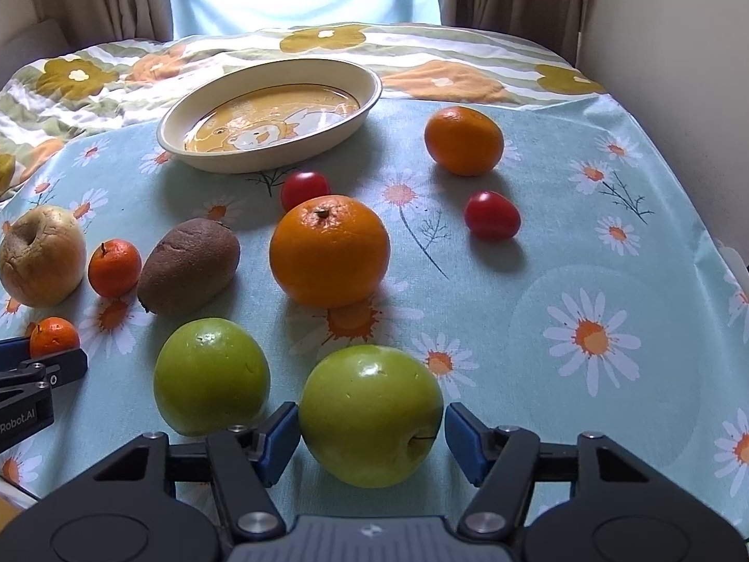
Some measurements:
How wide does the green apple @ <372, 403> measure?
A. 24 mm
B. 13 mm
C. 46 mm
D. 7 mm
C. 46 mm
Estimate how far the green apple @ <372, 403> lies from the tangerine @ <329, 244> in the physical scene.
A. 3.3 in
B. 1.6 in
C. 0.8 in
A. 3.3 in
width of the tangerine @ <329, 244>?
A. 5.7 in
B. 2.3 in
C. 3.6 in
B. 2.3 in
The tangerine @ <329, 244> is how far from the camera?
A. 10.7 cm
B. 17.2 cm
B. 17.2 cm
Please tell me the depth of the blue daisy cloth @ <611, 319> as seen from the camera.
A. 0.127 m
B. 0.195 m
B. 0.195 m
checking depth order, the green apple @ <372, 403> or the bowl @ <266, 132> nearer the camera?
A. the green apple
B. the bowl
A. the green apple
